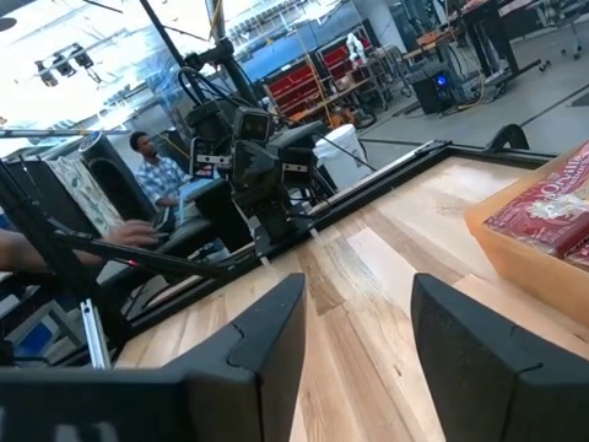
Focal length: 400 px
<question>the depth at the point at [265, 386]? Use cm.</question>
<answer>The point at [265, 386] sits 6.1 centimetres from the camera.</answer>
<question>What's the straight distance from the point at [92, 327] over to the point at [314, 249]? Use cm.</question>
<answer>Measured in 3D, the distance from the point at [92, 327] to the point at [314, 249] is 38.7 centimetres.</answer>
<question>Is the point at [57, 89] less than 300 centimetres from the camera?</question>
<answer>No.</answer>
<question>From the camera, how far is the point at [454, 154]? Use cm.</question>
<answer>The range from the camera to the point at [454, 154] is 75.4 centimetres.</answer>
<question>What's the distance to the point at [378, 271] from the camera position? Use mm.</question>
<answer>From where the picture was taken, the point at [378, 271] is about 489 millimetres away.</answer>
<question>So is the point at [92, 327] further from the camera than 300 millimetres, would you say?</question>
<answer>Yes.</answer>
